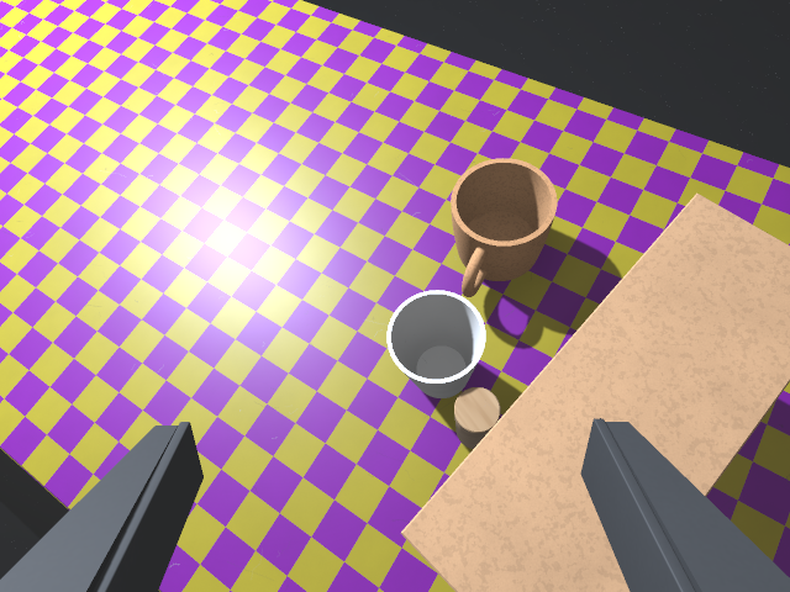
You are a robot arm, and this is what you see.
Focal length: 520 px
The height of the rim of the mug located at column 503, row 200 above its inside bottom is 6.7cm.
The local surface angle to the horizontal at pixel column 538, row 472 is 0°.
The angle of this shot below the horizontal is 65°.
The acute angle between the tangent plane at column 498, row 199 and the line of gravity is 5°.
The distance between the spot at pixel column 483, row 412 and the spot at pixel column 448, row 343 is 10.2cm.
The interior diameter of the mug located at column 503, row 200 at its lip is 7.4cm.
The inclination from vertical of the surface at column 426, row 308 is 7°.
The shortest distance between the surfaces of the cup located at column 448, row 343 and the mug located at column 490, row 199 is 2.8cm.
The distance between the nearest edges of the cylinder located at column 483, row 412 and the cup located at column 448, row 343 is 0.8cm.
